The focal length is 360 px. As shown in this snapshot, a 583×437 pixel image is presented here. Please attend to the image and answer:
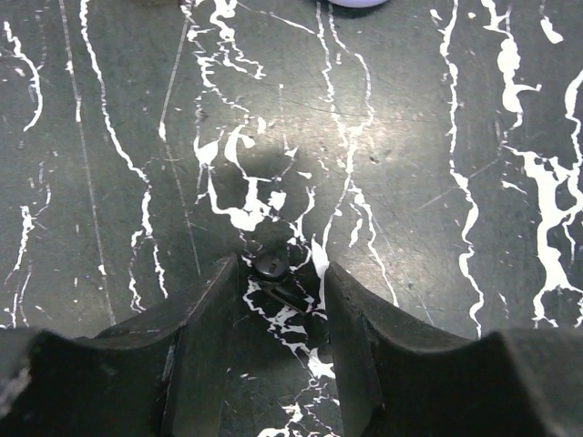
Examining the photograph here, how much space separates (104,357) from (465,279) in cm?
15.1

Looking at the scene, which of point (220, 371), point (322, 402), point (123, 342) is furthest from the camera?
point (322, 402)

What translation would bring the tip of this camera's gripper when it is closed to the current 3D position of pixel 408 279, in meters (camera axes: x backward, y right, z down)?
(-0.005, 0.055, 0.007)

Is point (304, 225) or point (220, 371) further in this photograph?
point (304, 225)

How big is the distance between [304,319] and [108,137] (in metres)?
0.110

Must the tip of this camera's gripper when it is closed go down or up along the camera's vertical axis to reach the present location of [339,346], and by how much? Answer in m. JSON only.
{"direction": "down", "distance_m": 0.019}

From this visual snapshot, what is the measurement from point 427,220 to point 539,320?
7.1 centimetres

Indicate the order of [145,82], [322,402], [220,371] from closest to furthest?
[220,371] → [145,82] → [322,402]

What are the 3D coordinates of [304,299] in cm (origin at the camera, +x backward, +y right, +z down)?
(-15.4, 0.9, 3.4)

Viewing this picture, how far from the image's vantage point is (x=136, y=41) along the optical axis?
137mm

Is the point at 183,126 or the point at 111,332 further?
the point at 183,126

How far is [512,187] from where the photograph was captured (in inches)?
5.91

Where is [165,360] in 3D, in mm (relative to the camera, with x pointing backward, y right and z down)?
(-60, -20, 24)

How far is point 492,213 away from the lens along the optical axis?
0.497 ft

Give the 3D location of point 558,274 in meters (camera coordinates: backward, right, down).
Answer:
(-0.156, 0.121, 0.024)

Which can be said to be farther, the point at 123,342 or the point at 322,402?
the point at 322,402

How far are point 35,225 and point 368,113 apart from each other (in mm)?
144

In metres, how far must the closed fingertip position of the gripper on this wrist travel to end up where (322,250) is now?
0.019

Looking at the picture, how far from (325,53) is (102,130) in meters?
0.094

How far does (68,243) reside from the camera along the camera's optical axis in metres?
0.147

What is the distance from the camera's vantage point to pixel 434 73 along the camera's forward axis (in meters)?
0.142

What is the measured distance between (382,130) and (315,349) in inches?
3.84

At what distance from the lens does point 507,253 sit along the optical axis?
154mm

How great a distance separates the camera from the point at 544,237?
0.154 meters

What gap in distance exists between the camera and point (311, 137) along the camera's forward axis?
0.144 meters

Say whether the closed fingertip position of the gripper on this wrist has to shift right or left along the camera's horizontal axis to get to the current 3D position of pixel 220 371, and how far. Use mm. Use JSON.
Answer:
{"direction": "left", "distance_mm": 18}

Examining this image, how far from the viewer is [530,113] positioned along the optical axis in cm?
14.6
